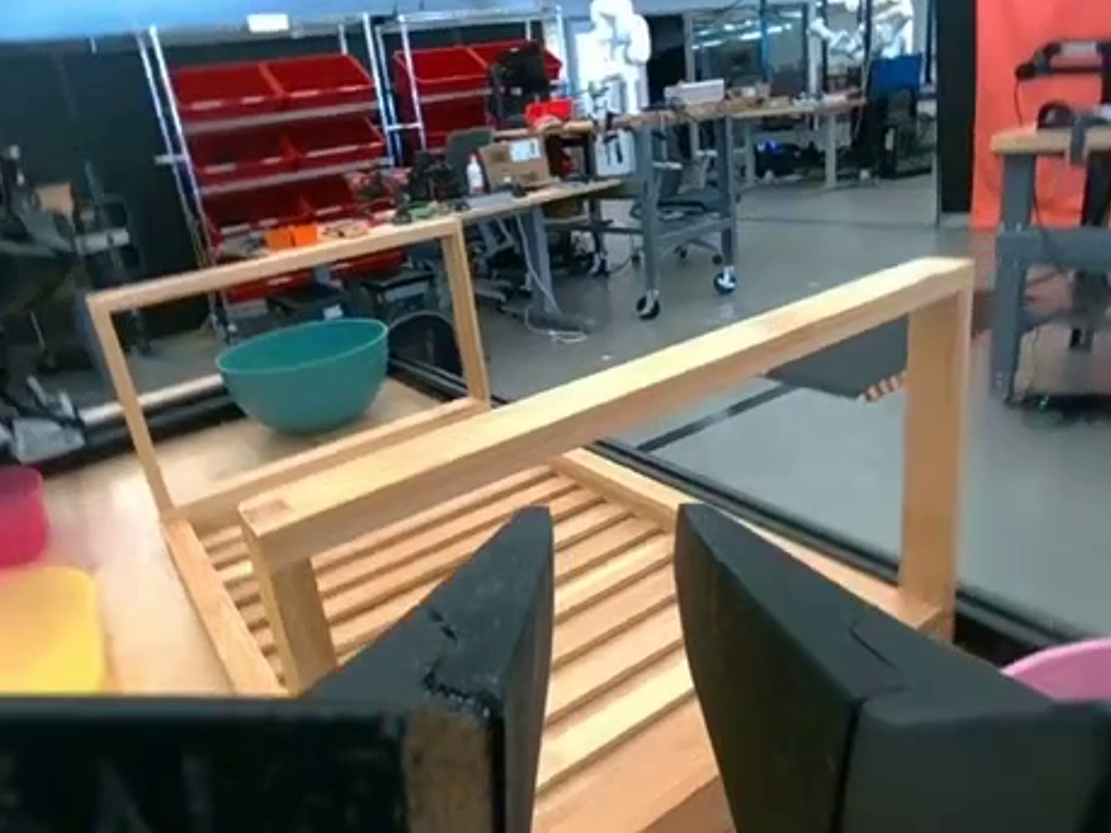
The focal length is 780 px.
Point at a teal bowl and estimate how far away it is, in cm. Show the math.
Position in the image: (301, 371)
Endpoints: (232, 394), (387, 363)
Span in pixels = √((387 − 232)² + (394 − 363)²) = 158 px
Physical span ≈ 12.8 cm
Depth = focal length × physical span ÷ span in pixels = 780 × 12.8 ÷ 158 = 63.2 cm
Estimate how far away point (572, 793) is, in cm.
28.0
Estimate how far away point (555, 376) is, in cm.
342.4
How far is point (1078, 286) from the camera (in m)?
2.44
